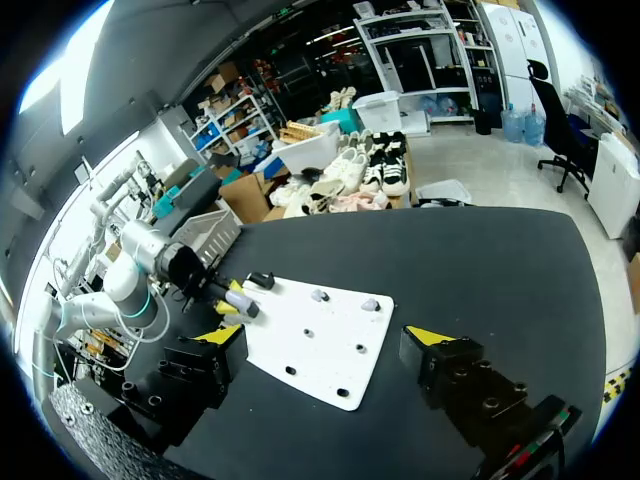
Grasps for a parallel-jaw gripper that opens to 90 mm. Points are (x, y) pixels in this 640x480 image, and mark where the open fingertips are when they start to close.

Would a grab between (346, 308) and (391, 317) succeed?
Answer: No

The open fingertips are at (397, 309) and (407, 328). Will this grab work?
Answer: No

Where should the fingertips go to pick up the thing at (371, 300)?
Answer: [[365, 298], [377, 317]]

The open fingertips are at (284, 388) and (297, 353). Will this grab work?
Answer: Yes

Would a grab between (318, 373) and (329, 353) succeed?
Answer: No

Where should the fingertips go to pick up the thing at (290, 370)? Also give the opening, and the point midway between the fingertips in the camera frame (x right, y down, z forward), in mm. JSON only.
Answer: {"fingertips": [[287, 381], [297, 361]], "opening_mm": 32, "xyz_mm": [-43, 163, 251]}

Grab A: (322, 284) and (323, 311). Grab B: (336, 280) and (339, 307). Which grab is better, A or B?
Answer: A

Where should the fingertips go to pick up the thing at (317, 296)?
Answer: [[319, 308], [324, 287]]

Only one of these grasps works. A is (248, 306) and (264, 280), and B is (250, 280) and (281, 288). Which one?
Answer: B

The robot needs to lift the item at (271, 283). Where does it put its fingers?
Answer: [[257, 297], [273, 270]]

